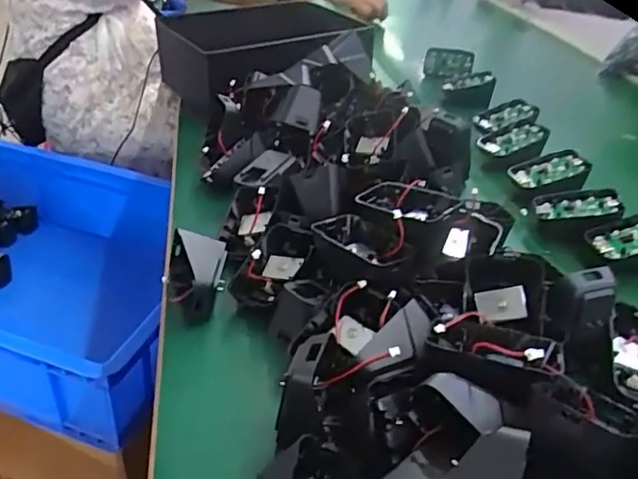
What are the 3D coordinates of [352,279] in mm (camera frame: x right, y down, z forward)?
(22, 26, 387)

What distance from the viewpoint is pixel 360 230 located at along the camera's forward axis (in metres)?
0.429

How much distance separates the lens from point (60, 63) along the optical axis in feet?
3.429

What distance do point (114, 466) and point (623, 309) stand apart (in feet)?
1.999

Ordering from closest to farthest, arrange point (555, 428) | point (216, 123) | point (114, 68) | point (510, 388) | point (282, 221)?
point (555, 428) → point (510, 388) → point (282, 221) → point (216, 123) → point (114, 68)

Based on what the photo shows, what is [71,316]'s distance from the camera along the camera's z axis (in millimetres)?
1012

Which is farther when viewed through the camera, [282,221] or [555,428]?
[282,221]

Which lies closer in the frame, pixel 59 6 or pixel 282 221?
pixel 282 221

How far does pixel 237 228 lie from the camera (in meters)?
0.483

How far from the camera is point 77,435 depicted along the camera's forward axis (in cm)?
67.1

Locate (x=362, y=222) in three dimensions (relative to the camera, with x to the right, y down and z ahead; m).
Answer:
(0.032, -0.012, 0.429)

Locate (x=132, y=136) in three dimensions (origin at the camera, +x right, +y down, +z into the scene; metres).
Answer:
(-0.358, -0.198, 1.105)

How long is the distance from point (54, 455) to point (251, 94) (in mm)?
538

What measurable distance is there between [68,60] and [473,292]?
943mm

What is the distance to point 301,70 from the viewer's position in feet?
2.066

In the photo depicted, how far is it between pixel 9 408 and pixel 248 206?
442mm

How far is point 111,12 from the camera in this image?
104.4 centimetres

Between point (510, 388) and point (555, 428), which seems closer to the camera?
point (555, 428)

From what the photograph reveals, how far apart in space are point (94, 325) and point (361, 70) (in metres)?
0.634

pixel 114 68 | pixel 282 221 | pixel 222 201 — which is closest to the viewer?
pixel 282 221

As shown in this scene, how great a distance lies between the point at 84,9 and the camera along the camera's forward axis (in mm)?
1045

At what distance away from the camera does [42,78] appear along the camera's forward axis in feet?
3.447

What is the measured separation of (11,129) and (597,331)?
4.060ft
